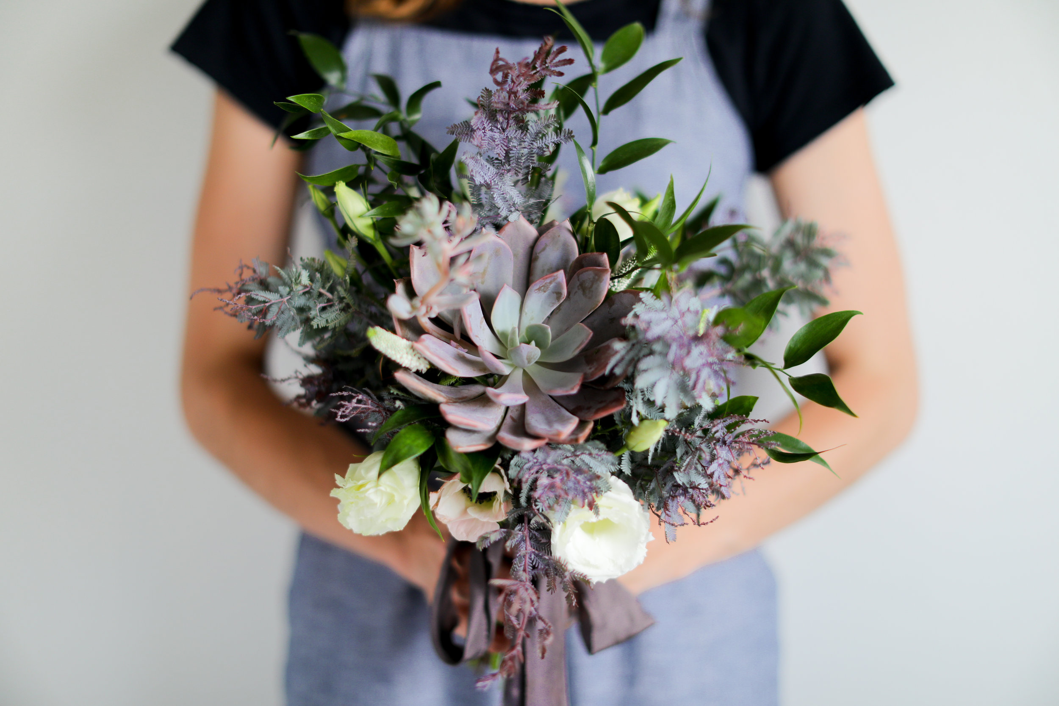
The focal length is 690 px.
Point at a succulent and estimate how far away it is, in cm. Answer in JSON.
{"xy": [526, 343], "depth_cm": 40.7}
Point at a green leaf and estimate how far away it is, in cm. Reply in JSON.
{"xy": [636, 86], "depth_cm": 43.7}
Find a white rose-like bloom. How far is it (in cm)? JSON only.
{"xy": [605, 535], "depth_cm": 40.2}
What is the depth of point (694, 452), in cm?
38.5
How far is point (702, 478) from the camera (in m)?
0.382
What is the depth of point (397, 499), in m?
0.399
